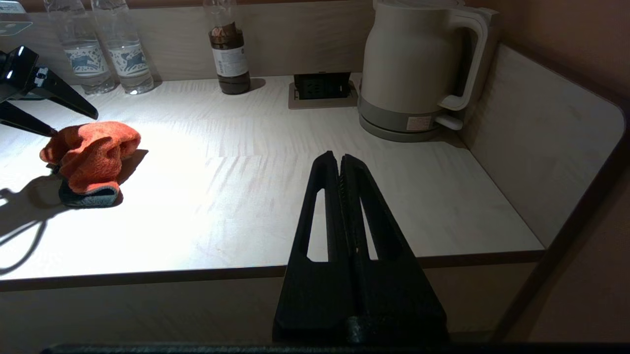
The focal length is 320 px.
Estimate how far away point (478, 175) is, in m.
0.429
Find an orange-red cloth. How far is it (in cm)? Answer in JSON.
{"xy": [90, 146], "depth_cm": 40.4}
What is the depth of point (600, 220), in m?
0.285
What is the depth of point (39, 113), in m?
0.609
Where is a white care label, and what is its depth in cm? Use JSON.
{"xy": [230, 60], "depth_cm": 61.2}
